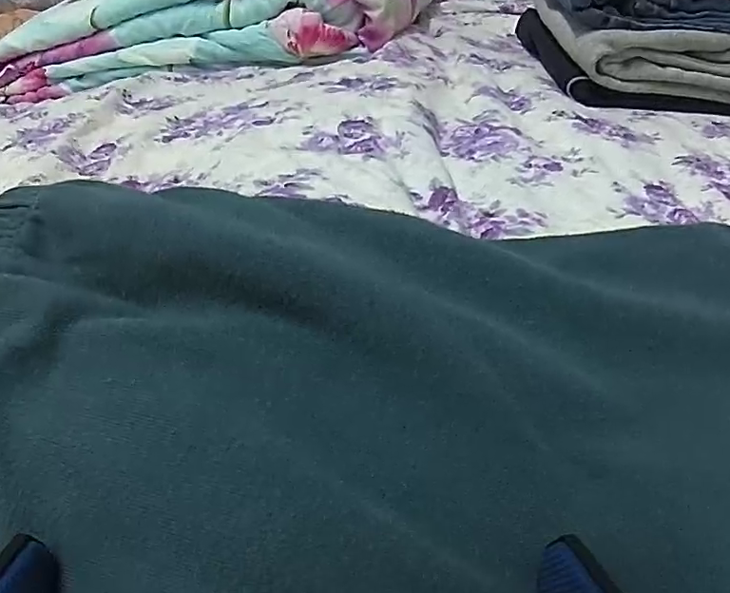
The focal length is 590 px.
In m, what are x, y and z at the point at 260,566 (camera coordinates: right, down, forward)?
(-0.017, 0.045, 0.090)

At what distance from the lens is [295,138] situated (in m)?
0.281

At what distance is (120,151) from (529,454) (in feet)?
0.955

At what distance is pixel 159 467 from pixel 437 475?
53mm

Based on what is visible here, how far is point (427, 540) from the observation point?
99mm

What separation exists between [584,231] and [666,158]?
0.119 meters

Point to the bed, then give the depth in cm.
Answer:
(394, 160), 26.2 cm

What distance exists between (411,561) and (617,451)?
2.10 inches

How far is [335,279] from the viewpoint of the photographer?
135 mm

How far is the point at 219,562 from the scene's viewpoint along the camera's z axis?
0.294ft

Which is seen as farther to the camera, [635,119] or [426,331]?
[635,119]

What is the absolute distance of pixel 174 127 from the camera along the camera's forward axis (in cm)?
34.2

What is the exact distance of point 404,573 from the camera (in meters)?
0.094

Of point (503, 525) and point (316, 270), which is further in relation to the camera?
point (316, 270)

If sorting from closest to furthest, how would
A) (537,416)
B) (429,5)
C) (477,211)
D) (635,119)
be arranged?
(537,416)
(477,211)
(635,119)
(429,5)

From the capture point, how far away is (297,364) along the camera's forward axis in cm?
12.3

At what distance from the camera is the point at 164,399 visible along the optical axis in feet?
0.361

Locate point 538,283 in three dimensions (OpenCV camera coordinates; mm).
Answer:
(46, -4, 152)
